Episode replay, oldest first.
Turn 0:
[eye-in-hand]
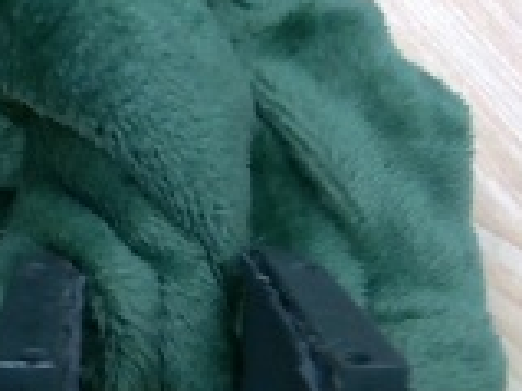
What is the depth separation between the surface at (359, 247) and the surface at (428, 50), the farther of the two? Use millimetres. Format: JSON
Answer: {"answer_mm": 95}
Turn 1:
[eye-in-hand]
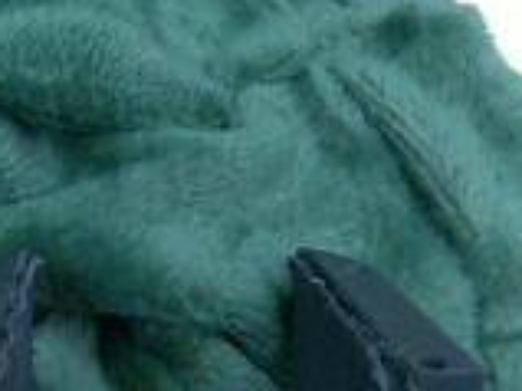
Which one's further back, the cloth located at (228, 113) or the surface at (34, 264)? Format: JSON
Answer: {"answer": "cloth located at (228, 113)"}
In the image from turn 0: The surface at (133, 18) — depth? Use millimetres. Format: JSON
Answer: {"answer_mm": 93}
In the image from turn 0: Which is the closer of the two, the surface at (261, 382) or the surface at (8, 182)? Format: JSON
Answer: {"answer": "surface at (261, 382)"}
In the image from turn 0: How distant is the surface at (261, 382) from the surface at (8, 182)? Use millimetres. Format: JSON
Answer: {"answer_mm": 74}
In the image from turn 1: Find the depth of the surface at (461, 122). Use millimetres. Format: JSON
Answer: {"answer_mm": 139}
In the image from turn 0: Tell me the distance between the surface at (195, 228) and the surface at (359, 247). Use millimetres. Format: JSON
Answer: {"answer_mm": 44}
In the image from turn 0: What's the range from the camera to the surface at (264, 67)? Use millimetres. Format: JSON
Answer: {"answer_mm": 141}
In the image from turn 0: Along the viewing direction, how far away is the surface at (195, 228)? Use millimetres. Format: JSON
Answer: {"answer_mm": 93}
